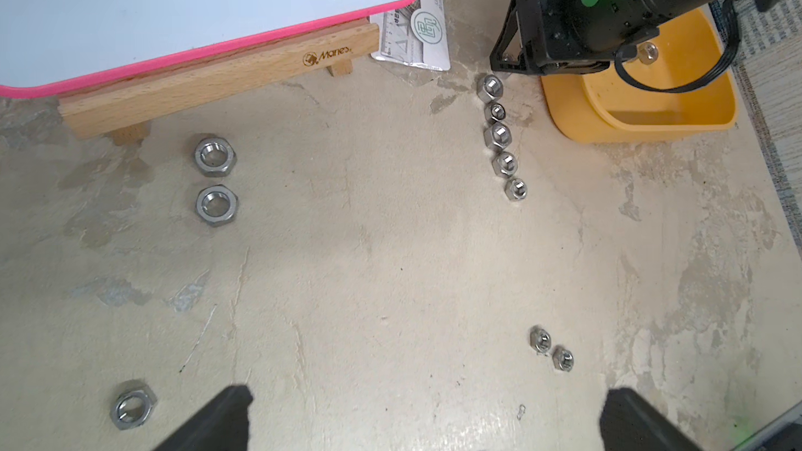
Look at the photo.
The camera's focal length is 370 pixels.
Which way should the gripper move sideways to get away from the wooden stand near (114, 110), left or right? right
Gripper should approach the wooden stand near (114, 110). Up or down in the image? up
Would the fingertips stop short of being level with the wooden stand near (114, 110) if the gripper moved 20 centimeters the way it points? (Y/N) N
